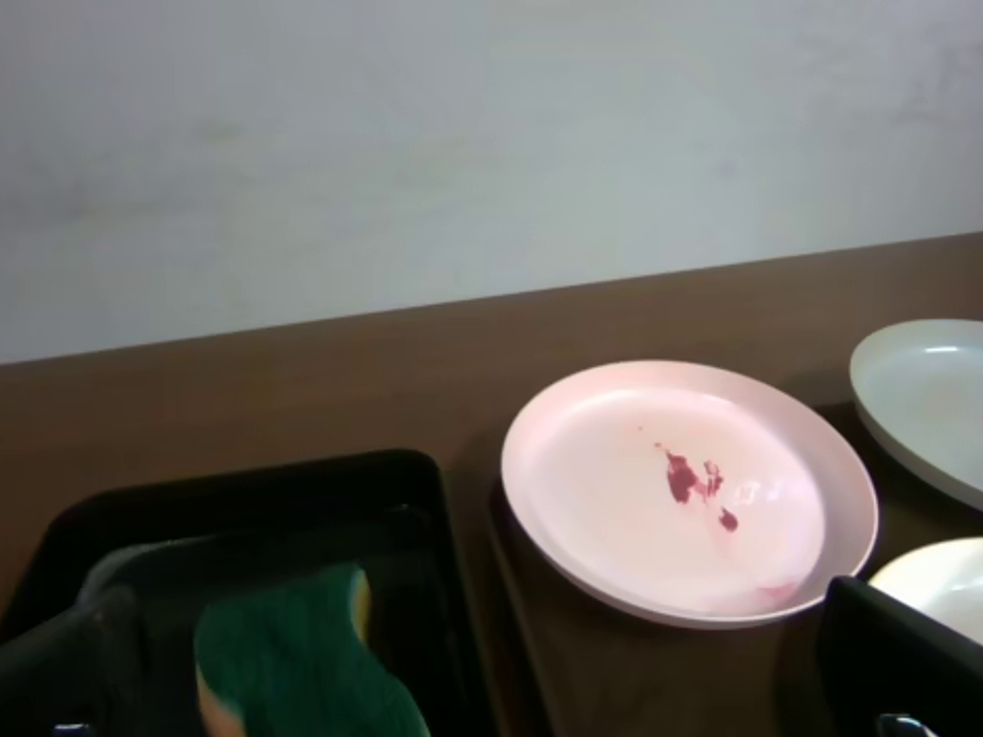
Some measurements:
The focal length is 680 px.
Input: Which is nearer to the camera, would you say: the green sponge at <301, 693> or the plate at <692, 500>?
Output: green sponge
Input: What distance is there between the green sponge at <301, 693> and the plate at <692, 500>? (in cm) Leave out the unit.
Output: 21.5
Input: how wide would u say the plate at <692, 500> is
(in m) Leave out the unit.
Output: 0.183
